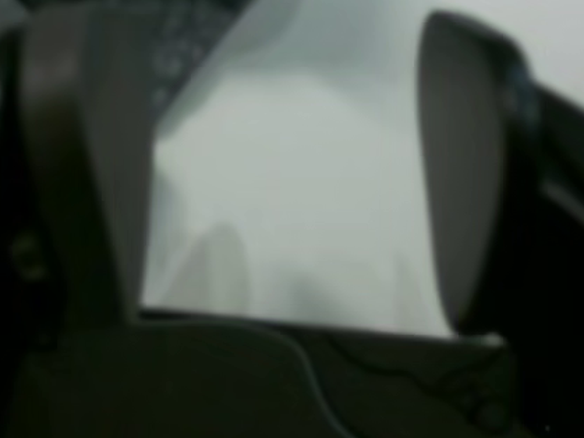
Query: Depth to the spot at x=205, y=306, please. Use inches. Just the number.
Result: 6.5
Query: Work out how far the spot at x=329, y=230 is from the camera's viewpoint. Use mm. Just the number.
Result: 167
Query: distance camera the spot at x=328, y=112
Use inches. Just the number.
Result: 6.5
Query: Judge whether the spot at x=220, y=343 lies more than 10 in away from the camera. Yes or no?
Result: No
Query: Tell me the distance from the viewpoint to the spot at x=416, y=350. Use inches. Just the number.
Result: 6.7
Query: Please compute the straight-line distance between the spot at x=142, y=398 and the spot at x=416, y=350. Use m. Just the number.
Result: 0.058
